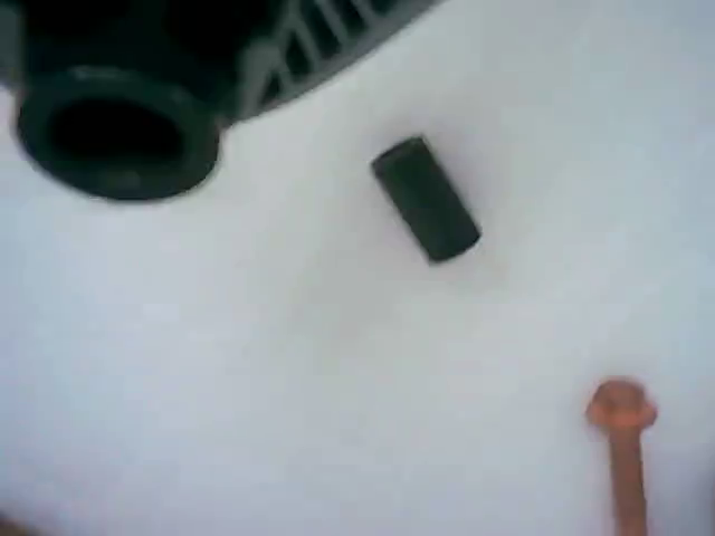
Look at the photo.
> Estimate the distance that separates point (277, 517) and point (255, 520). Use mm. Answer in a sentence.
The distance separating point (277, 517) and point (255, 520) is roughly 11 millimetres.
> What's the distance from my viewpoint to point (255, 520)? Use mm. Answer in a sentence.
The picture puts point (255, 520) at a depth of 258 millimetres.
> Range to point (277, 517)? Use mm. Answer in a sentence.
Relative to the camera, point (277, 517) sits at a depth of 260 millimetres.
